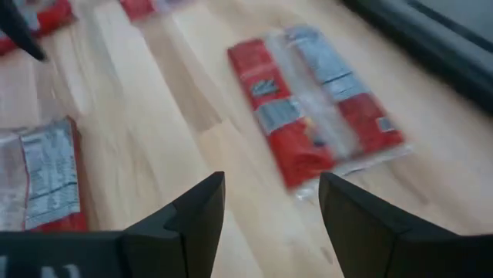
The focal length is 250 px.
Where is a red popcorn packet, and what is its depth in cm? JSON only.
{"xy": [331, 132], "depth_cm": 19.9}
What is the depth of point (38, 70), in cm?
28.9
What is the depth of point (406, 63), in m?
0.246
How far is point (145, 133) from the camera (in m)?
0.234
